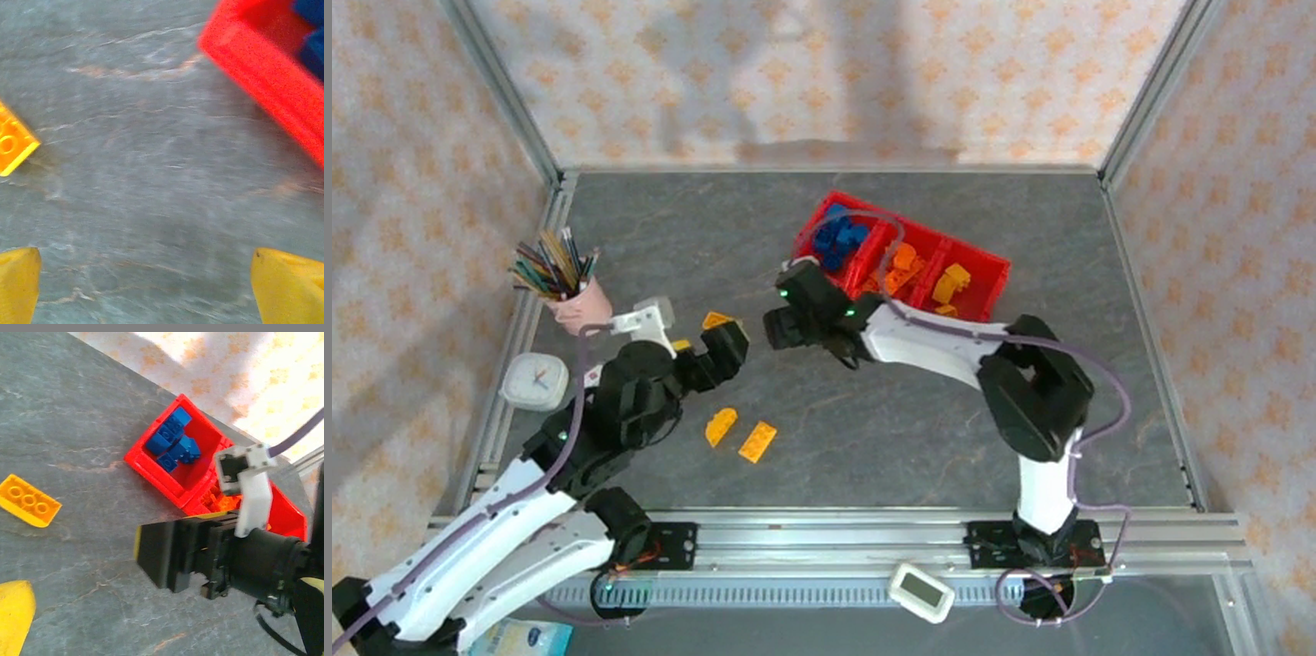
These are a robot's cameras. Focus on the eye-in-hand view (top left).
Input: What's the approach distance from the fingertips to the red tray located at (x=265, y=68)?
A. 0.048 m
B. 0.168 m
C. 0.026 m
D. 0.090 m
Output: D
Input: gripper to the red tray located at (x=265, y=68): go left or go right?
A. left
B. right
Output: B
